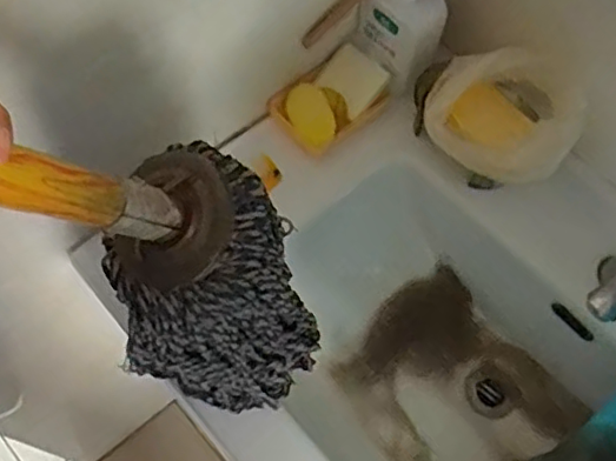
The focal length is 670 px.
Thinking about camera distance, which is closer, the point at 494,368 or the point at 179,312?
the point at 179,312

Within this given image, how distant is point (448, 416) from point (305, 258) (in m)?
0.254

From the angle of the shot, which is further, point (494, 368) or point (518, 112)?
point (494, 368)

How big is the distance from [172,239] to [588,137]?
0.563 meters

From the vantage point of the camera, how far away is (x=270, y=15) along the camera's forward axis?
2.074ft

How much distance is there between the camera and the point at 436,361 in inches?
31.61

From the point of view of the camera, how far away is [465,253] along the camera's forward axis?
0.827 metres

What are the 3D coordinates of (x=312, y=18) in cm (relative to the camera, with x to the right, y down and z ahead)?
(0.5, -21.7, 67.9)

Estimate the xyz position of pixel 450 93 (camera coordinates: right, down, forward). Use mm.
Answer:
(142, -136, 660)

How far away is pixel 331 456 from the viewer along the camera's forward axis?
0.782 metres

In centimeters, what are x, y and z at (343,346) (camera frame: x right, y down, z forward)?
(4.2, 13.7, 78.5)

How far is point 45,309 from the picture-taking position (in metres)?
0.748

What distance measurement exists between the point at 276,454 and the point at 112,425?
2.314 ft

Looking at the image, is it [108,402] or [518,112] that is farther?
[108,402]

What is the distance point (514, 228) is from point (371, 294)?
19.3cm

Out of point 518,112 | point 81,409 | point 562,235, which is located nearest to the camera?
point 518,112

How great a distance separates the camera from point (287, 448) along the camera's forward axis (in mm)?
793

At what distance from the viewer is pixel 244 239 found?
1.267 ft

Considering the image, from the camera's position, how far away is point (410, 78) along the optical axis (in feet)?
2.450

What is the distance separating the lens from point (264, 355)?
51.3 cm

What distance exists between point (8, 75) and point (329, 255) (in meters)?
0.401

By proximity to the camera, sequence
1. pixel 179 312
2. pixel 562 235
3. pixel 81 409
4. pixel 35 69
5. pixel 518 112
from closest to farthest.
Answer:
pixel 179 312, pixel 35 69, pixel 518 112, pixel 562 235, pixel 81 409

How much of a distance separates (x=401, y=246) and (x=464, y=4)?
0.286 metres
